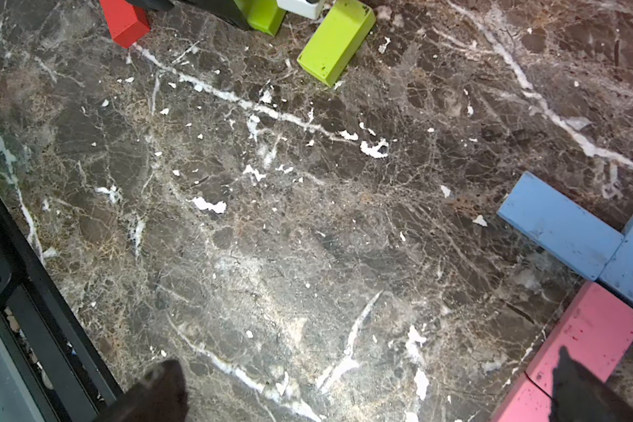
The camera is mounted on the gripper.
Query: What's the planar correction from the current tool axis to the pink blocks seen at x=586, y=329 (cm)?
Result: Right 11.7 cm / down 6.9 cm.
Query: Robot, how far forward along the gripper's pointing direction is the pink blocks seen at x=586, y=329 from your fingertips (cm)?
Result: About 7.6 cm.
